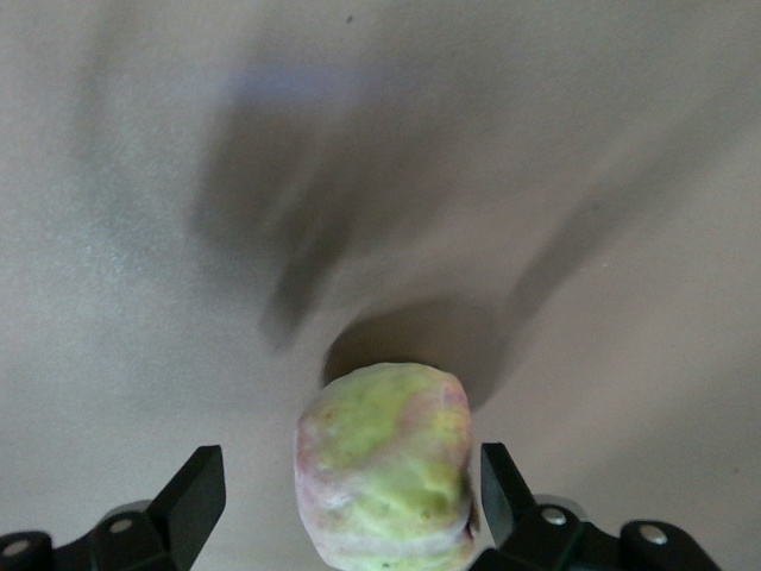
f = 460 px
* **the yellow-green fruit located at 387,470 z distance from camera:** 13.9 centimeters
* **the yellow-green fruit located at 387,470 left/right from fingers:** right by 1.2 centimeters
